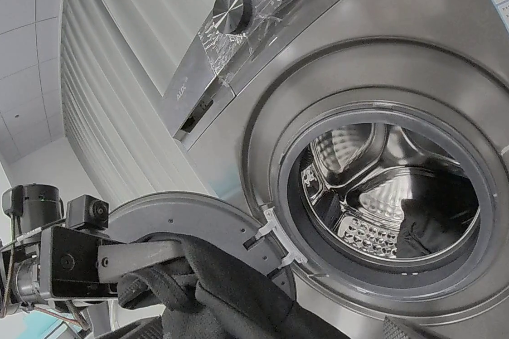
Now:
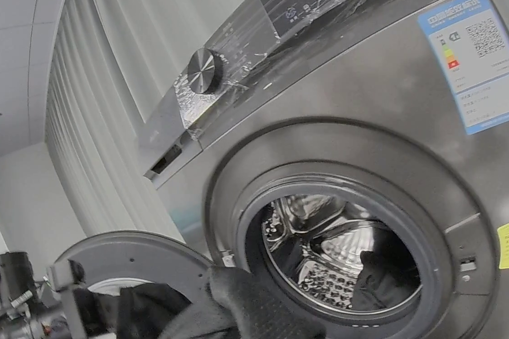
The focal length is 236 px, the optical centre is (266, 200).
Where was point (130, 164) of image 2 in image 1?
[153, 143]
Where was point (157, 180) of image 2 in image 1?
[188, 140]
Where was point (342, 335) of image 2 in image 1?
[392, 283]
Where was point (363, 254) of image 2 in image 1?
[404, 203]
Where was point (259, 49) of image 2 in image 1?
out of view
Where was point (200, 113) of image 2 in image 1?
[230, 55]
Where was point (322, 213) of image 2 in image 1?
[356, 165]
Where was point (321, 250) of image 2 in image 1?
[358, 204]
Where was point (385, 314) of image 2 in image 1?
[437, 258]
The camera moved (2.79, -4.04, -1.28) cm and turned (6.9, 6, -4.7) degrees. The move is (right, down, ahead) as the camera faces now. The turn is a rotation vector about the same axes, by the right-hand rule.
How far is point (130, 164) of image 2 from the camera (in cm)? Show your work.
Same point in image 1: (153, 143)
Lens distortion: too large to triangulate
Depth by eye ≈ 149.1 cm
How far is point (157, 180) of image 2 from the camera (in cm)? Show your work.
Same point in image 1: (188, 140)
Lens distortion: too large to triangulate
Depth by eye ≈ 46.1 cm
